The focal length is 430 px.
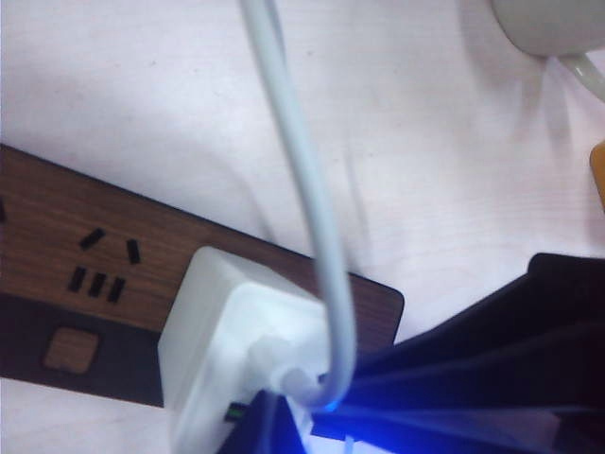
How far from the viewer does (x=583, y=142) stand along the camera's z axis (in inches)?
10.46

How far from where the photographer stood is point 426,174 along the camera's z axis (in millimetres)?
224

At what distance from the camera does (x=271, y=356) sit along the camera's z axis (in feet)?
0.309

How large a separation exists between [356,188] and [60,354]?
13.8 centimetres

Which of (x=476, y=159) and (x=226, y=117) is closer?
(x=226, y=117)

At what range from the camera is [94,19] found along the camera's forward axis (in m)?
0.162

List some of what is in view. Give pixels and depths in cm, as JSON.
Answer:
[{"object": "square button", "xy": [70, 348], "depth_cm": 13.8}]

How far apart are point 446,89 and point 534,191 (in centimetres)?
8.4

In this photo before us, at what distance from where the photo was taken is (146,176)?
0.172 m

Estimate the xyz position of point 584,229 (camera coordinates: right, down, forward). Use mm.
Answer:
(172, 1, 271)

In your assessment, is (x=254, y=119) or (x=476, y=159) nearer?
(x=254, y=119)

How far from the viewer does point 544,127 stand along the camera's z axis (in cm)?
25.3

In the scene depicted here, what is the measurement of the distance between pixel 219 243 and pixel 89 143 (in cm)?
6.5

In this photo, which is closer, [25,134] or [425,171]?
[25,134]

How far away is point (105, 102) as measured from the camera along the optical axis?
0.543 feet

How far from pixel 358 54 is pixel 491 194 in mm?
107

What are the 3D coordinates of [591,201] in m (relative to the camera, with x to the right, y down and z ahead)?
(0.177, -0.017, 0.272)

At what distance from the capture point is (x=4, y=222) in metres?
0.129
